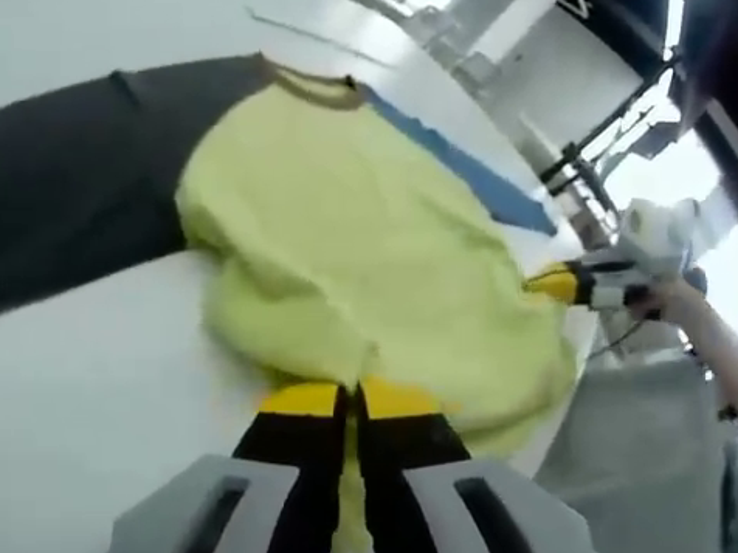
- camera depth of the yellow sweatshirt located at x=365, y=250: 19.9 cm
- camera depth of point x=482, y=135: 61.4 cm
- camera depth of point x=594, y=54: 302.1 cm
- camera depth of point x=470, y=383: 17.1 cm
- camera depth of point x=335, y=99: 29.0 cm
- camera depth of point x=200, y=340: 11.8 cm
